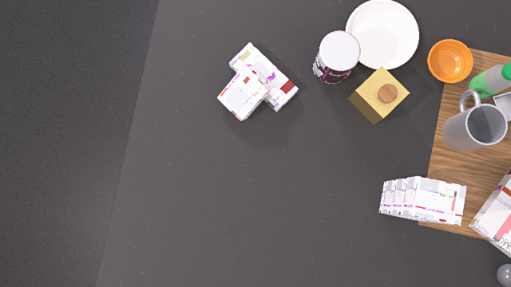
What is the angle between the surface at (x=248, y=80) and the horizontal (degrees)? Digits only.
28
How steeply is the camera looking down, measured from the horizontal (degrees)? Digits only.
83
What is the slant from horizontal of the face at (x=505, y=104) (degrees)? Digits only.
0
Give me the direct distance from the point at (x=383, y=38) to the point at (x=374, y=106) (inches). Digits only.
6.8
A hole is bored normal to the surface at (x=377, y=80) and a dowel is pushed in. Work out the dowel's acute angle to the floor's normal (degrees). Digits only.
0
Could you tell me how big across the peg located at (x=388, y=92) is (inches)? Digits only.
1.4
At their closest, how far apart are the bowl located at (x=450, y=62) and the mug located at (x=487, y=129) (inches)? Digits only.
1.1
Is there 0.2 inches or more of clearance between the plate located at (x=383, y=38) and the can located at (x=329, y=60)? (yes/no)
yes
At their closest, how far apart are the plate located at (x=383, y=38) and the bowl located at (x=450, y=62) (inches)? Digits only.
1.0
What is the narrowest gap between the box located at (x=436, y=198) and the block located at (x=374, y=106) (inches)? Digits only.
4.5
